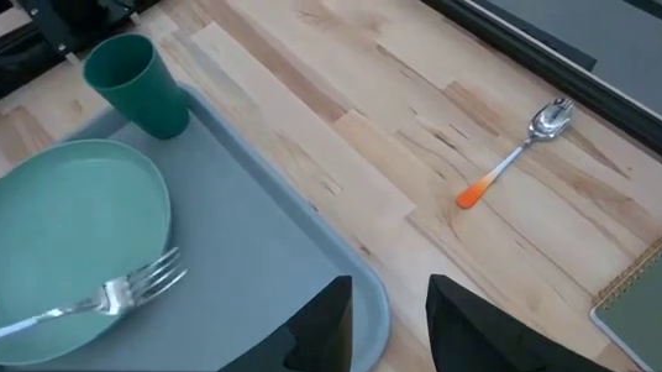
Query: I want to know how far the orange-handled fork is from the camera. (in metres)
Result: 0.433 metres.
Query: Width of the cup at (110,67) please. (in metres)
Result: 0.072 metres.
